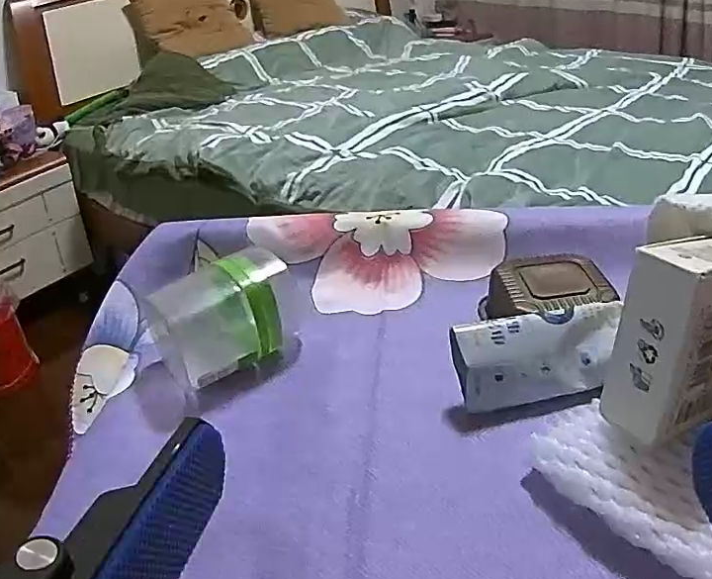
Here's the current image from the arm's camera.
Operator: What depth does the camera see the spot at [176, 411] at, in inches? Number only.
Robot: 11.6
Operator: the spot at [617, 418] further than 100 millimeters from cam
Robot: Yes.
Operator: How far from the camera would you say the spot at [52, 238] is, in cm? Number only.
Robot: 180.5
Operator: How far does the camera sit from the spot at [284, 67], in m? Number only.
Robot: 2.123
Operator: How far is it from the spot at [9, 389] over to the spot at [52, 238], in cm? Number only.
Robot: 50.7
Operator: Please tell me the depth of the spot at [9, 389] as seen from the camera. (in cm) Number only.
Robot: 157.5
